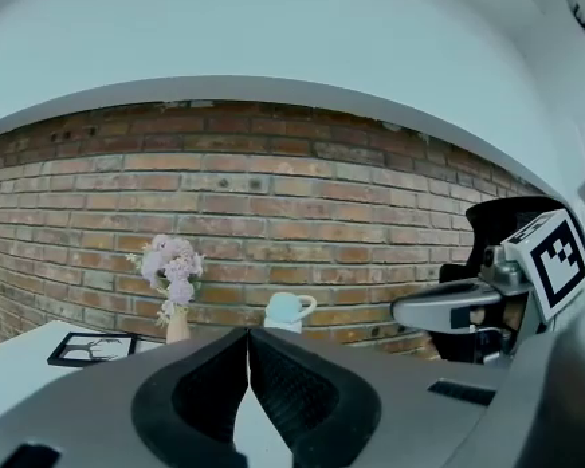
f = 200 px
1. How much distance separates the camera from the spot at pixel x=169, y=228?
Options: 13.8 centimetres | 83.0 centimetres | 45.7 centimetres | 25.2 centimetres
45.7 centimetres
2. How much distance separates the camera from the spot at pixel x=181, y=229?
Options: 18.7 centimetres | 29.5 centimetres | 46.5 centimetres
46.5 centimetres
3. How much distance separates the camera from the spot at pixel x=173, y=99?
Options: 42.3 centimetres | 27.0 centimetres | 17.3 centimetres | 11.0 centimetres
42.3 centimetres
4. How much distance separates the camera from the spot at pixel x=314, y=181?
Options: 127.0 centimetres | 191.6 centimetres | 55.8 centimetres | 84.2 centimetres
55.8 centimetres
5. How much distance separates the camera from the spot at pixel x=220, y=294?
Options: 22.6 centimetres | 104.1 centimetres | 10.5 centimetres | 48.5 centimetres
48.5 centimetres
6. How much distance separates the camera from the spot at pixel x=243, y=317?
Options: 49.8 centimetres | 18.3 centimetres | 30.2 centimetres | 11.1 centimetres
49.8 centimetres
